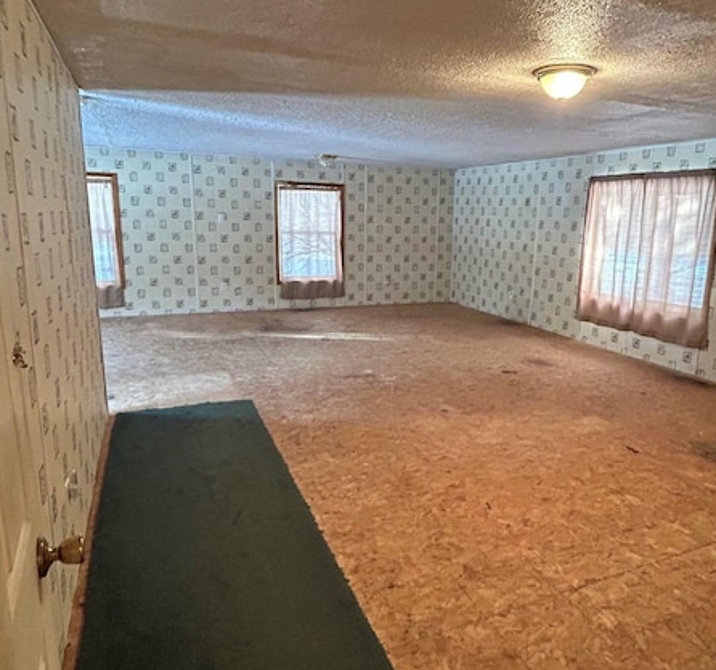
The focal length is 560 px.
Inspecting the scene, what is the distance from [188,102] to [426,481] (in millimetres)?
2891

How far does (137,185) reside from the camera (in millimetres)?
7290

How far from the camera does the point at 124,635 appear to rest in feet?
6.53

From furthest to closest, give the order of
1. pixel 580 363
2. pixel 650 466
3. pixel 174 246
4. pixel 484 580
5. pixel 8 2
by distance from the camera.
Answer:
pixel 174 246 → pixel 580 363 → pixel 650 466 → pixel 484 580 → pixel 8 2

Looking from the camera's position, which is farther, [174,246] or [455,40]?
[174,246]

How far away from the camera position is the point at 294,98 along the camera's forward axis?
3570mm

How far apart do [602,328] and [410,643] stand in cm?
488

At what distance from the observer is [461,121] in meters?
4.21

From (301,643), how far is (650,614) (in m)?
1.26

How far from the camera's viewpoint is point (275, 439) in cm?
361

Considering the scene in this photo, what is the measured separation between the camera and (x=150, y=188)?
7341 millimetres

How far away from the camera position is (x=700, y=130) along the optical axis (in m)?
4.23

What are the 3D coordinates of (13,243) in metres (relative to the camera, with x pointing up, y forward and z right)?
(0.24, 1.56, -0.89)

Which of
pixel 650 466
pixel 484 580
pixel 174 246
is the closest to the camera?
pixel 484 580

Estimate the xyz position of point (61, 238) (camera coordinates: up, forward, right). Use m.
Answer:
(0.40, 2.47, -1.23)

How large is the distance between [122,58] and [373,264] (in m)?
5.83

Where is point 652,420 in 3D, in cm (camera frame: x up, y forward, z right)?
(-61, 383, 210)

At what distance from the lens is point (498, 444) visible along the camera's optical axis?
137 inches

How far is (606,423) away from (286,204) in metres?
5.49

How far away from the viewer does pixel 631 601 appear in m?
2.04

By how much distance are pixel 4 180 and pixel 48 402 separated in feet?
2.72

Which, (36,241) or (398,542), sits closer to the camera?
(36,241)
